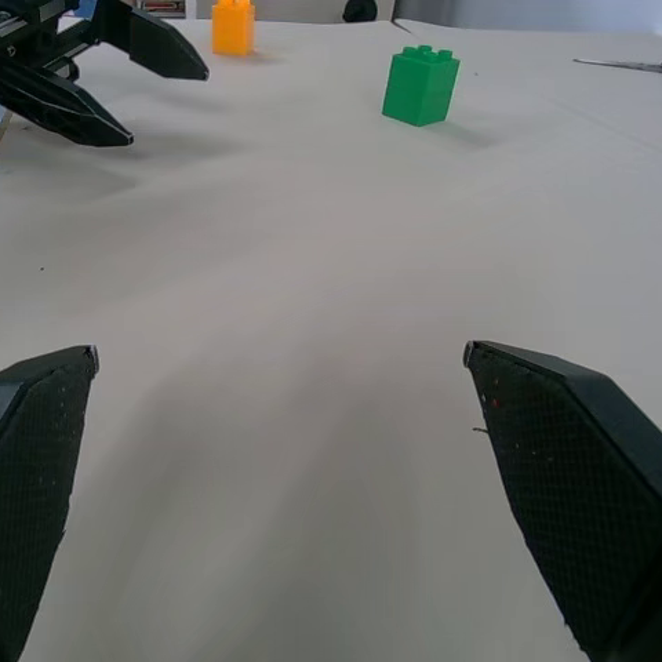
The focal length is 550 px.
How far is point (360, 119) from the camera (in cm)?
35.3
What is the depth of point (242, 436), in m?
0.134
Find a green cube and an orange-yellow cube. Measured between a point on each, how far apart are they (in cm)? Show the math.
Green cube: pixel (421, 86), depth ≈ 33.6 cm
Orange-yellow cube: pixel (232, 24), depth ≈ 47.6 cm
Offset across the image ≈ 17.1 cm
Depth offset = 47.6 − 33.6 = 14.0 cm
Distance = √(offset across the image² + depth offset²) = √(17.1² + 14.0²) = 22.1 cm
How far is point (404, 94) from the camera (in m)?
0.346
